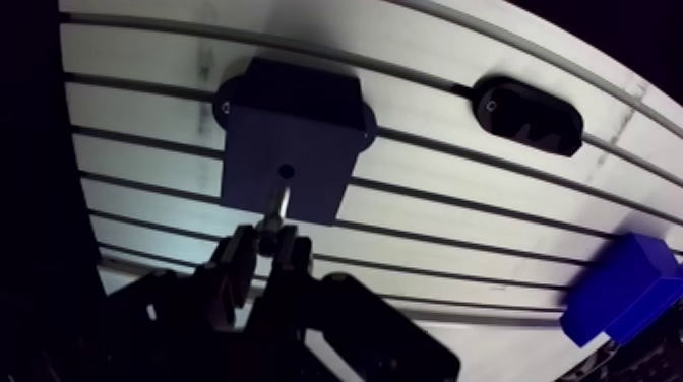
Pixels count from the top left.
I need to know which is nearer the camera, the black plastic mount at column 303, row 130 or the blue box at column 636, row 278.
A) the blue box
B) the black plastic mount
B)
